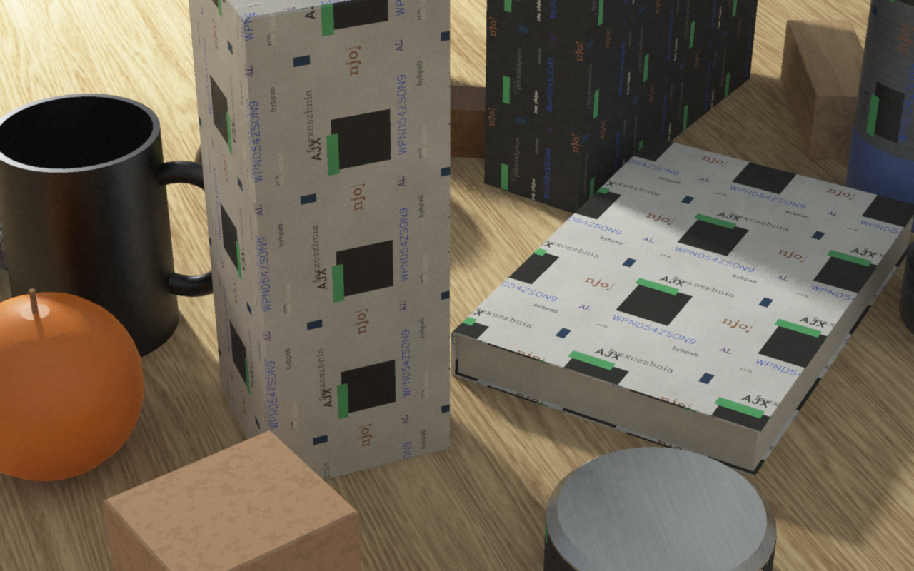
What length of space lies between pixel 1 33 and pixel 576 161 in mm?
407

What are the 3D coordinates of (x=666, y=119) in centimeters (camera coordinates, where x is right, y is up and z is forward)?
(11.3, 9.0, 95.2)

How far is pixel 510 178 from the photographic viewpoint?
914mm

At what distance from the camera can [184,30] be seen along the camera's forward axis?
3.574 feet

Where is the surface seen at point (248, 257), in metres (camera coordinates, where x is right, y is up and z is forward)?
(-0.079, 0.011, 0.668)

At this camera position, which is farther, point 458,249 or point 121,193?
point 458,249

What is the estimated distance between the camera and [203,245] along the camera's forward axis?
0.874 metres

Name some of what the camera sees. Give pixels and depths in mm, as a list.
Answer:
- book (689, 302): 788 mm

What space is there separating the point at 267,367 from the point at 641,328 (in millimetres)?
180

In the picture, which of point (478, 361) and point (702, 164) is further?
point (702, 164)

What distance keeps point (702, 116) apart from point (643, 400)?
0.302 meters

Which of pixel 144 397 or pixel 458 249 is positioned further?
pixel 458 249

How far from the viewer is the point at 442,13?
2.062 ft

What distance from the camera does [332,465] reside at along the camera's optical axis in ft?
2.346

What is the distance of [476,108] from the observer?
3.074ft

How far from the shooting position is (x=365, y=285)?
2.217ft

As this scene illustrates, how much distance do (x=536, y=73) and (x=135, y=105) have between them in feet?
0.673

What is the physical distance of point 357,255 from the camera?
0.667 metres
